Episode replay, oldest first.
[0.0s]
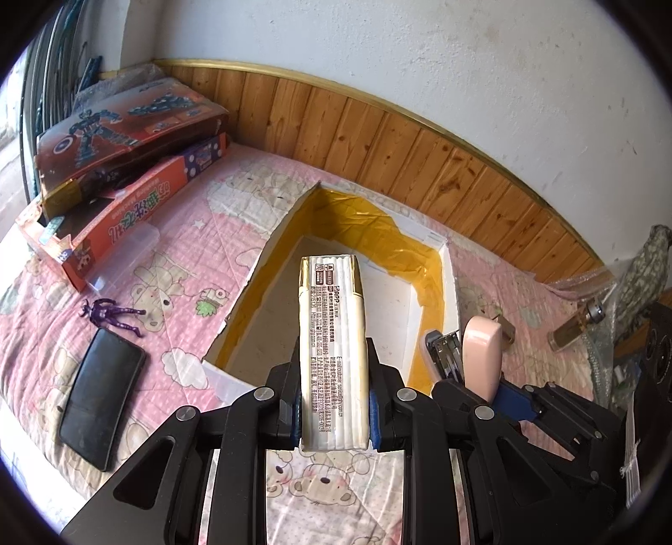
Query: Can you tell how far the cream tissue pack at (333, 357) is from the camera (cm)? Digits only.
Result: 8.5
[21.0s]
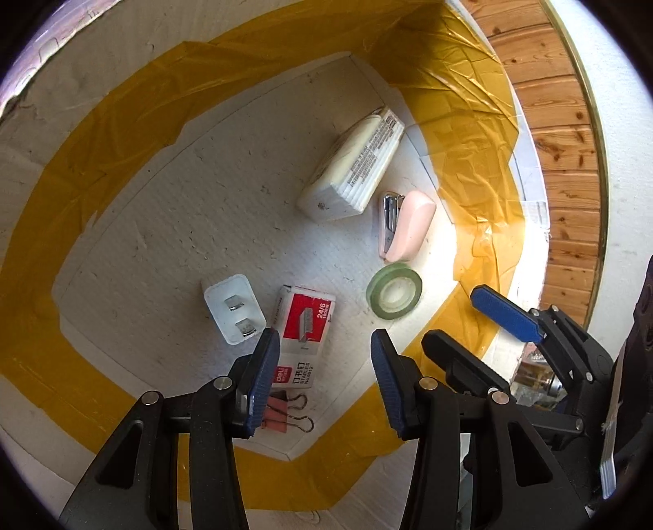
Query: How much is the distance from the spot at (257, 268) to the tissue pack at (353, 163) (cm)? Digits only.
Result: 8.6
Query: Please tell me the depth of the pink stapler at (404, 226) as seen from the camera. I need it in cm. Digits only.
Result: 17.8
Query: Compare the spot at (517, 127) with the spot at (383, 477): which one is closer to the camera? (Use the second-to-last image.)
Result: spot at (383, 477)
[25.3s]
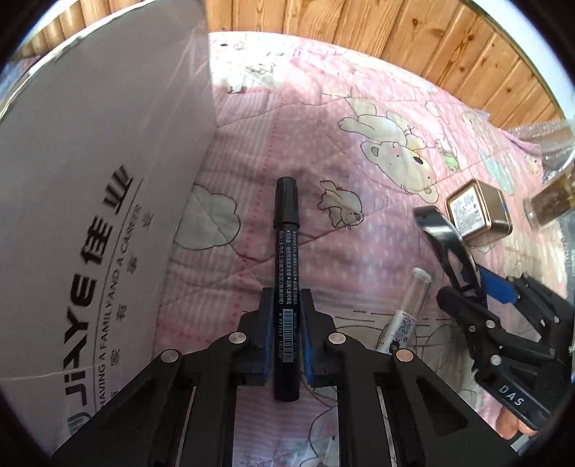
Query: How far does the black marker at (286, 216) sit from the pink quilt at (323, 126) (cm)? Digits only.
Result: 10.4
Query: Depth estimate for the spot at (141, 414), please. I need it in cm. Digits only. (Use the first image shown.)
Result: 20.4
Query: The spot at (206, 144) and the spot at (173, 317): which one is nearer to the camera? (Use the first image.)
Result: spot at (173, 317)
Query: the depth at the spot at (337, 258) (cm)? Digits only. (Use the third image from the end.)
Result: 10.0
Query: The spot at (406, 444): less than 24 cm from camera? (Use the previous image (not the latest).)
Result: Yes.
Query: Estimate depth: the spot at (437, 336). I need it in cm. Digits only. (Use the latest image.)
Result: 12.4
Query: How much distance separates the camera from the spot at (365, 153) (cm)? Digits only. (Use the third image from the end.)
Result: 58.6
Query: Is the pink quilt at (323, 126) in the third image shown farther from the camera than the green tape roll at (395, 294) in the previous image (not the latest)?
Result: No.
